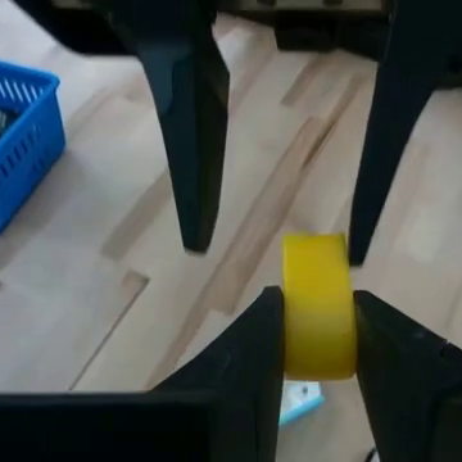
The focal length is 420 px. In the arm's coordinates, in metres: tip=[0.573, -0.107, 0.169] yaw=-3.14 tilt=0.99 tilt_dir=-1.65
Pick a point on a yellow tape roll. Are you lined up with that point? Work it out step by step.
Yellow tape roll: pixel (318, 306)
Spot straight below the gripper: (319, 307)
Gap right in the picture ≈ -0.002 m
Gap up in the picture ≈ -0.004 m
Picture right, in the arm's axes = (cos(yaw), sin(yaw)) = (cos(-3.14), sin(-3.14)) = (-1.000, -0.002)
Picture up, in the arm's axes = (-sin(yaw), cos(yaw)) = (0.002, -1.000)
Move = gap right × picture right + gap up × picture up = -0.002 × (-1.000, -0.002) + (-0.004) × (0.002, -1.000) = (0.002, 0.004) m
Goal = tip + move = (0.573, -0.107) + (0.002, 0.004) = (0.575, -0.103) m
Distance to move = √(0.002² + 0.004²) = 0.004 m
Lined up (within 0.02 m)? 0.004 < 0.02, so yes
